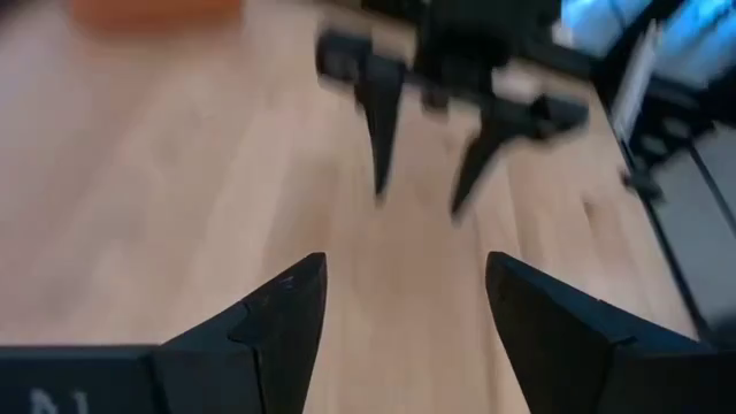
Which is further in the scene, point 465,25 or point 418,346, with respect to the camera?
point 418,346

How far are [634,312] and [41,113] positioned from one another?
0.556 m

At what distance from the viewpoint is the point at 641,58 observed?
0.520 m

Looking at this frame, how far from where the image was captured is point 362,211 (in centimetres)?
33.5

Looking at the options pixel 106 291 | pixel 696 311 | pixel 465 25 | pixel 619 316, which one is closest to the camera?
pixel 619 316

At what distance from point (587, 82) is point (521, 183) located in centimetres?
29.8

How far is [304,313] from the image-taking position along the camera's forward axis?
0.082 m

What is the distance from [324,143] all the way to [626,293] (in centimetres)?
33.2

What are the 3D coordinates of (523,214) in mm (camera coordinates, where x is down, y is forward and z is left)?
(4, 386, -159)

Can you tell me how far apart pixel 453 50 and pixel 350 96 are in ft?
0.662

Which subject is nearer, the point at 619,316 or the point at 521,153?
the point at 619,316

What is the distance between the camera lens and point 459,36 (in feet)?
0.735

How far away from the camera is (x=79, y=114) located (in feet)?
1.026

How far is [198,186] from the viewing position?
30.5 cm

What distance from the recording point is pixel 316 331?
94 millimetres

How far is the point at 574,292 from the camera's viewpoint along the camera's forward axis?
0.078 metres

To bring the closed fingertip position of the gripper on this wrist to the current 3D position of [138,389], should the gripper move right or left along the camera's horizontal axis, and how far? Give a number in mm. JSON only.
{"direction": "left", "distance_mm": 33}

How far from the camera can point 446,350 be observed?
285 mm

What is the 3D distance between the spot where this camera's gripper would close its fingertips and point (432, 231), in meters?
0.239

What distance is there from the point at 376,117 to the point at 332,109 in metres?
0.173

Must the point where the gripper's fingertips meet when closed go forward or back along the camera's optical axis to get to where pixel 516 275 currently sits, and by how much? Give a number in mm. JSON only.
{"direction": "back", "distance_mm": 22}

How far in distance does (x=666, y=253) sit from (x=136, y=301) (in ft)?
1.685

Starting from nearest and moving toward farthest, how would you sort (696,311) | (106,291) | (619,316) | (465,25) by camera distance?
(619,316) → (465,25) → (106,291) → (696,311)

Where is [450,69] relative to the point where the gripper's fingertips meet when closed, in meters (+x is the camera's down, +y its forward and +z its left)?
(-0.108, 0.124, -0.039)

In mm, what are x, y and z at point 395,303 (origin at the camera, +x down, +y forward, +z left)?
(73, 296, -19)

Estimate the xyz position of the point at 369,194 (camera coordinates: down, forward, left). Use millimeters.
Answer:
(-15, 347, 1)

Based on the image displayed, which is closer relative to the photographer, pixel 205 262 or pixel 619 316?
pixel 619 316
